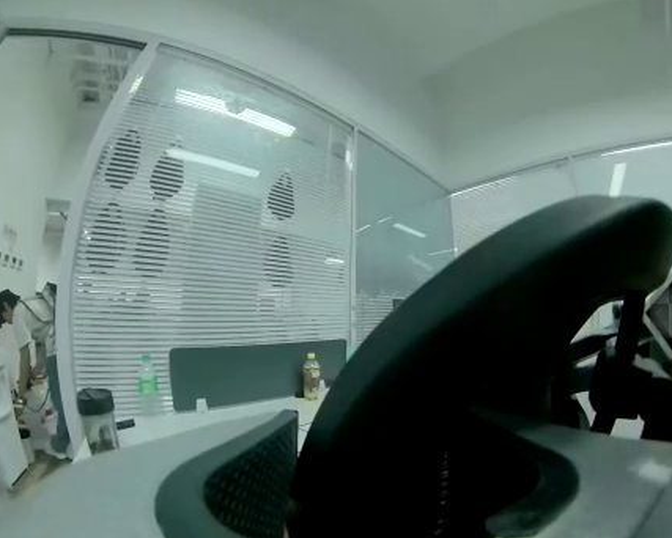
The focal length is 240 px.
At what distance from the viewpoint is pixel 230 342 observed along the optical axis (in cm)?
94.8

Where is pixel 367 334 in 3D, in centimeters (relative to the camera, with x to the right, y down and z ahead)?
(17.9, 38.2, 134.4)

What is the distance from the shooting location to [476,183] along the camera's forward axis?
1.925 metres

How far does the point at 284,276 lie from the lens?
1141 millimetres

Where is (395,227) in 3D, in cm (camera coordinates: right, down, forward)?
(41.1, -29.8, 162.6)

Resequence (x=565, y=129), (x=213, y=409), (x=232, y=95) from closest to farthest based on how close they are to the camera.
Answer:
(x=213, y=409)
(x=232, y=95)
(x=565, y=129)

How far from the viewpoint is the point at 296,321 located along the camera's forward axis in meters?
1.133

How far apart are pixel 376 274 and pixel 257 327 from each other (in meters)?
0.778

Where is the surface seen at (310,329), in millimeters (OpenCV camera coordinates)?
(-130, 299, 1166)

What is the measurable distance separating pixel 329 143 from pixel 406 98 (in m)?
1.226

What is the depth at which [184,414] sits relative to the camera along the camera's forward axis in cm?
75.0

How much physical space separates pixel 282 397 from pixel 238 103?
1.441 meters

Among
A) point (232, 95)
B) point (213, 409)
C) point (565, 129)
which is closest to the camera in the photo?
point (213, 409)

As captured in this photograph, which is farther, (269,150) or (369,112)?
(369,112)

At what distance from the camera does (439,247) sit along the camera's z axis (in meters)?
1.934

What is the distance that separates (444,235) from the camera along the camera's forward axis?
78.71 inches

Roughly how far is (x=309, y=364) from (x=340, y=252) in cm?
62.9

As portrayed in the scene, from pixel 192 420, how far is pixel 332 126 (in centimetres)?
165.8

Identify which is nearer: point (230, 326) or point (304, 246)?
point (230, 326)

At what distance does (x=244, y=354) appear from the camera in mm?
948

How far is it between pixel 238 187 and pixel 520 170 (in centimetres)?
211.4

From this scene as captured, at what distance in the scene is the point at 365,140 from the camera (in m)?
1.556
